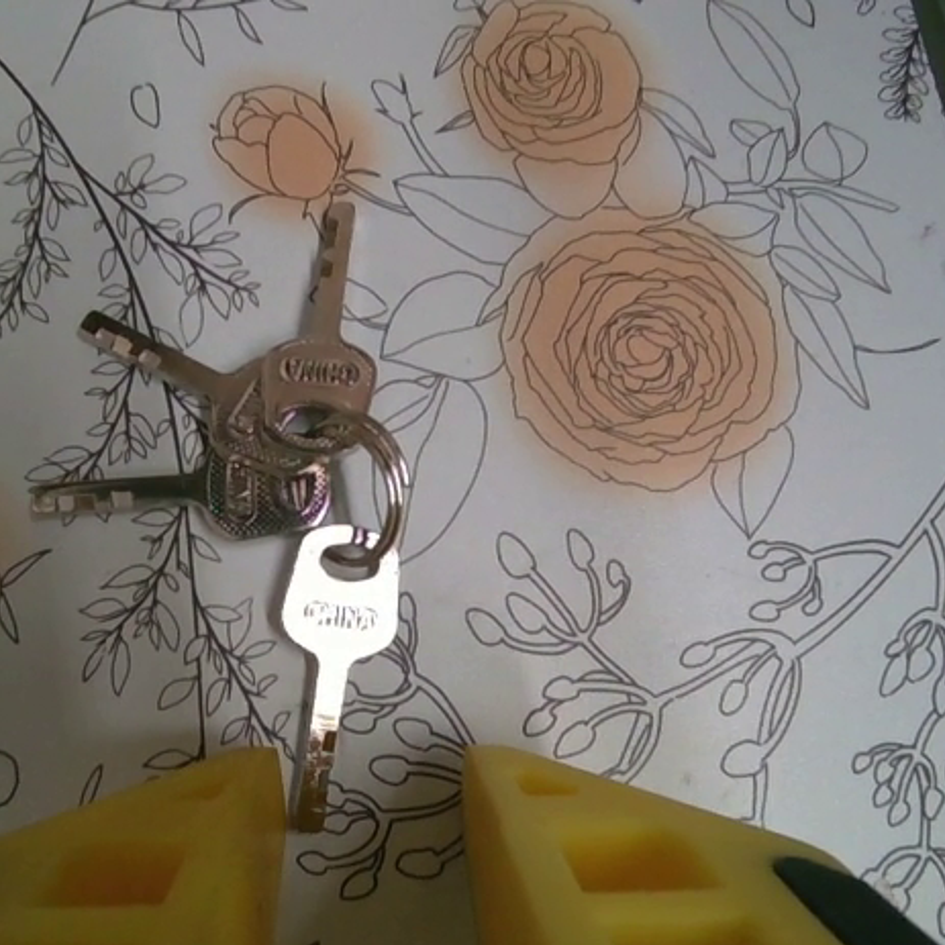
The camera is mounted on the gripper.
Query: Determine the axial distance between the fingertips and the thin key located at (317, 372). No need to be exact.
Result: Close to 1 inch.
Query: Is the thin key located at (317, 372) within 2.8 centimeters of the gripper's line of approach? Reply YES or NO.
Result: NO.
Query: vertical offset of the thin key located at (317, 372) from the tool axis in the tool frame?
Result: Move 4.1 centimeters up.
